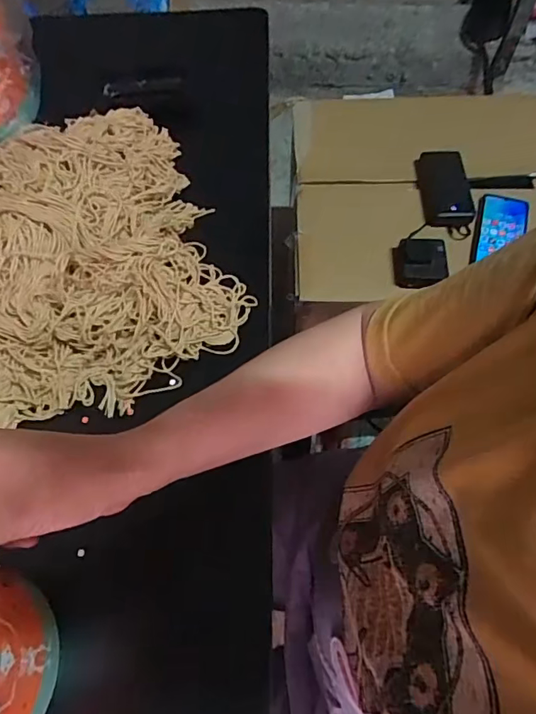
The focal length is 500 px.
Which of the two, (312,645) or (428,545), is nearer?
(428,545)

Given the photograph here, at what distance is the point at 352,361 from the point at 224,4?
79.72 inches

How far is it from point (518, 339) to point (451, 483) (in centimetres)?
7.9

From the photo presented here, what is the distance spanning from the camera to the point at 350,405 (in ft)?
1.245

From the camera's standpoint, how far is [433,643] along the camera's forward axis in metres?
0.247

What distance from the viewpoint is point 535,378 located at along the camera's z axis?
230 millimetres

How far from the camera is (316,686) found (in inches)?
19.18

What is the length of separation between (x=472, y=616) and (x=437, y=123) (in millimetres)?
1249

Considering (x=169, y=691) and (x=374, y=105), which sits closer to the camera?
(x=169, y=691)

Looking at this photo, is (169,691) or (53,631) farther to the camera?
(169,691)

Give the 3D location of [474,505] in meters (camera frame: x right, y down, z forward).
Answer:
(0.097, 0.070, 0.237)

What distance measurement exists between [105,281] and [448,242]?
684 millimetres

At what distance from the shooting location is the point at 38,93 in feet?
1.898

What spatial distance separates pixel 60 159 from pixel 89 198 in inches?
2.00

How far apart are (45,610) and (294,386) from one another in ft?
0.754

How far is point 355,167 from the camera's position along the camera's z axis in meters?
1.293

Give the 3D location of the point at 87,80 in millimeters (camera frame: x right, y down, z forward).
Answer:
(-209, -320, 581)

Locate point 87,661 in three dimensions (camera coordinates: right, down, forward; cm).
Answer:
(-15.6, 26.2, 43.2)

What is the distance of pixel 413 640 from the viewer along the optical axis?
259 millimetres

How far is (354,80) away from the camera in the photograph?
1.766 meters

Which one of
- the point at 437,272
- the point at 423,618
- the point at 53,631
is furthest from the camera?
the point at 437,272

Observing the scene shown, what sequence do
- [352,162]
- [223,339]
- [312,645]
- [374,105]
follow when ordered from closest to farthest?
[223,339] < [312,645] < [374,105] < [352,162]

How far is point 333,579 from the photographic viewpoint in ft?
1.504
